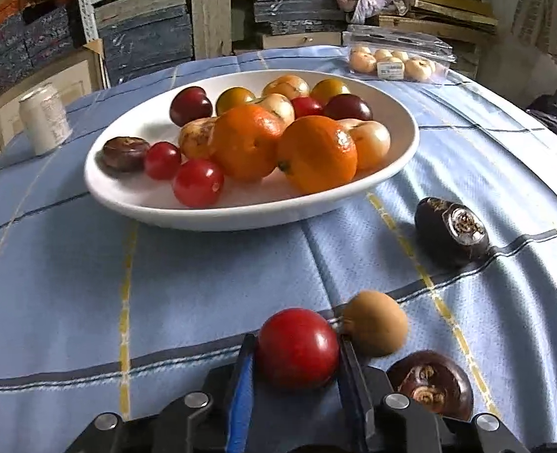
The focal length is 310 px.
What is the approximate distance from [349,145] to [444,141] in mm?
167

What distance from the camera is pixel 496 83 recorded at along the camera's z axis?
48.21 inches

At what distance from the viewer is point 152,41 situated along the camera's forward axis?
1.048 meters

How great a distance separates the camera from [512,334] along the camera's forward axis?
116 mm

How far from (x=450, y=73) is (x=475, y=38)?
3.819ft

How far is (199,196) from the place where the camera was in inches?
6.59

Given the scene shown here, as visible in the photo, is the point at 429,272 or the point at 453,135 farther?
the point at 453,135

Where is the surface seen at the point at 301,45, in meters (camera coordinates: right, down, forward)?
(0.084, -0.802, 1.175)

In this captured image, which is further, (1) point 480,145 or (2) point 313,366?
(1) point 480,145

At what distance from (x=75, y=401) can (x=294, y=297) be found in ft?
0.408

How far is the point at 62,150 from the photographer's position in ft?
1.039

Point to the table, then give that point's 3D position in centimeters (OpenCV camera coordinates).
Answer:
[48, 300], at (-14.8, 4.1, 15.0)

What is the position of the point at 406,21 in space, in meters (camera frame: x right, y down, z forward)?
(0.530, -0.921, 1.032)

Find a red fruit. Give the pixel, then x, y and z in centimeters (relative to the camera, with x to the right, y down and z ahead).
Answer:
(298,348), at (0.6, 4.1, 9.6)

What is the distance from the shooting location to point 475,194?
19.9 centimetres

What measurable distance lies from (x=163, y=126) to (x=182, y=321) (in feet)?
0.680

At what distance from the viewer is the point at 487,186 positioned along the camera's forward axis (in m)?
0.208

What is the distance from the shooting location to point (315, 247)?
0.167m

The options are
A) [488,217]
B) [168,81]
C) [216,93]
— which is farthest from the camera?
[168,81]
